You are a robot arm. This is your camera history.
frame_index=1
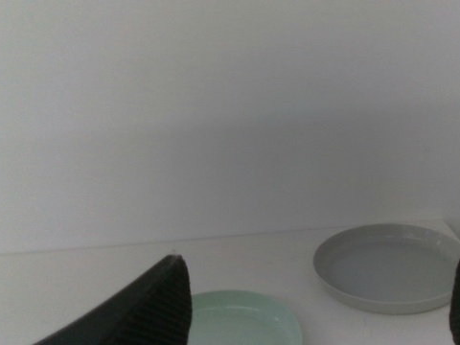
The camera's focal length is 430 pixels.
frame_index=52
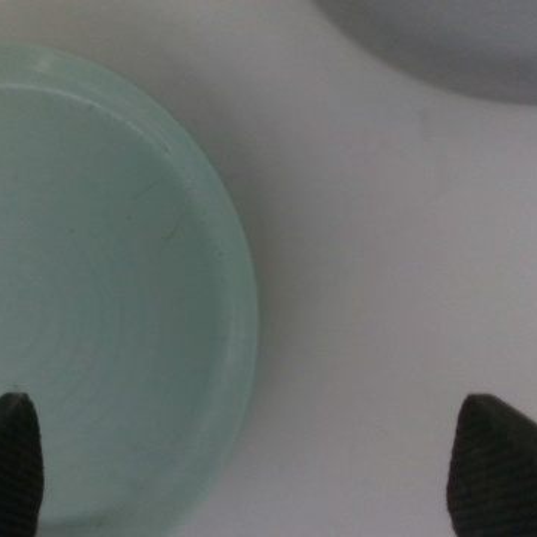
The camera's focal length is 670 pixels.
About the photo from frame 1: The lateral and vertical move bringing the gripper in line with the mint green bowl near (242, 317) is 64 millimeters left and 233 millimeters down.
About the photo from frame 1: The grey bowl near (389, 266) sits 446 millimeters from the gripper's fingertips.
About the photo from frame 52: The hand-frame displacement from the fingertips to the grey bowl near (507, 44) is 95 millimeters right, 65 millimeters up and 144 millimeters forward.
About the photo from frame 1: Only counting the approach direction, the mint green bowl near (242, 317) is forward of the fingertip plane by 283 millimeters.
